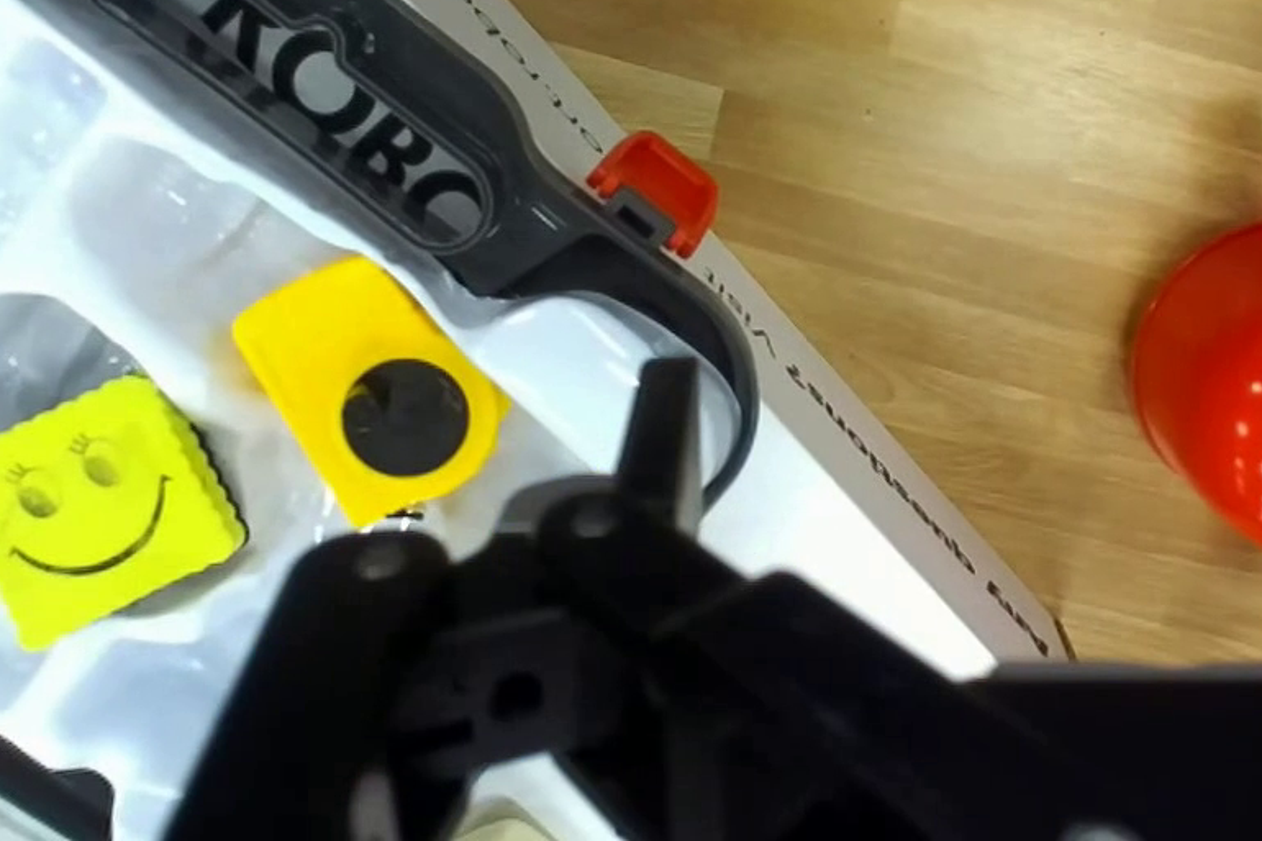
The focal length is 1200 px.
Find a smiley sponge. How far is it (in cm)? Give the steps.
Location: (92, 512)
Edge pixels: (46, 412), (136, 602)
Size in the image = √((136 - 46)² + (602 - 412)²) = 210 px
True size ≈ 5.1 cm
Depth = focal length · true size / size in the image = 1200 · 5.1 / 210 = 29.1 cm
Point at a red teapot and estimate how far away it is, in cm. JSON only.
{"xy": [1225, 384], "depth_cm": 38.0}
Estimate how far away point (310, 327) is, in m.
0.286
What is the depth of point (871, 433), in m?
0.431
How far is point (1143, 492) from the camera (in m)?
0.465
